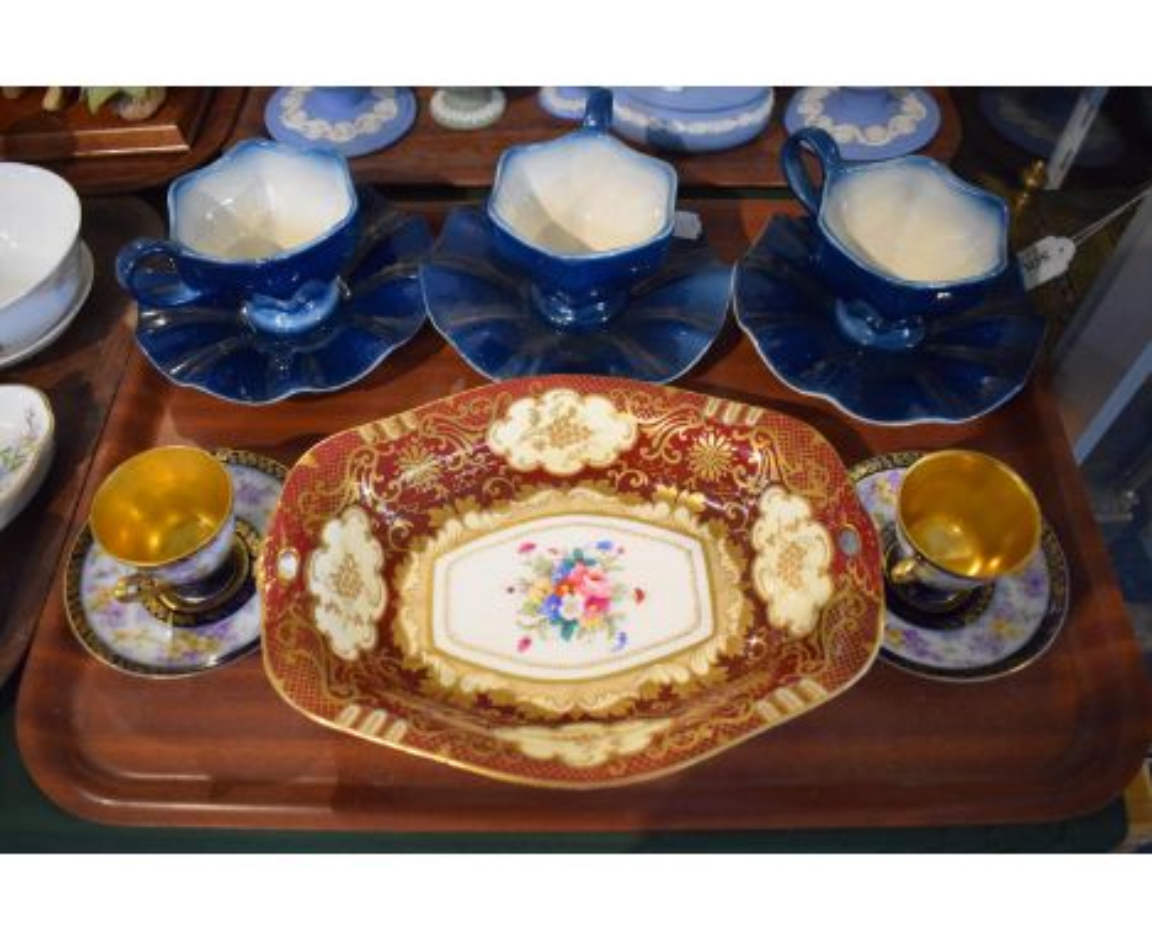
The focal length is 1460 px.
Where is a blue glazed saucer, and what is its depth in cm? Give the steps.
Position in the image: (877, 375)
Edge pixels: (734, 298), (1027, 380)
Apparent size = √((1027 - 734)² + (380 - 298)²) = 304 px
Physical size ≈ 15.0 cm
Depth = focal length · physical size / apparent size = 1460 · 15.0 / 304 = 72.0 cm
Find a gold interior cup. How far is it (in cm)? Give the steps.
Position in the image: (968, 515)
Edge pixels: (904, 478), (1035, 549)
Apparent size = √((1035 - 904)² + (549 - 478)²) = 149 px
Physical size ≈ 6.7 cm
Depth = focal length · physical size / apparent size = 1460 · 6.7 / 149 = 65.7 cm
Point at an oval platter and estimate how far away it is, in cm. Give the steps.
Position in the image: (572, 579)
Edge pixels: (262, 589), (877, 569)
Apparent size = √((877 - 262)² + (589 - 569)²) = 615 px
Physical size ≈ 27.9 cm
Depth = focal length · physical size / apparent size = 1460 · 27.9 / 615 = 66.2 cm
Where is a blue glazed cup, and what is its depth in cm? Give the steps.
Position in the image: (582, 217)
Edge pixels: (572, 328), (596, 89)
Apparent size = √((596 - 572)² + (328 - 89)²) = 240 px
Physical size ≈ 12.1 cm
Depth = focal length · physical size / apparent size = 1460 · 12.1 / 240 = 73.6 cm
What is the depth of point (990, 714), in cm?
63.6
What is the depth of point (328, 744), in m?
0.633
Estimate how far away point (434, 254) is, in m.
0.749
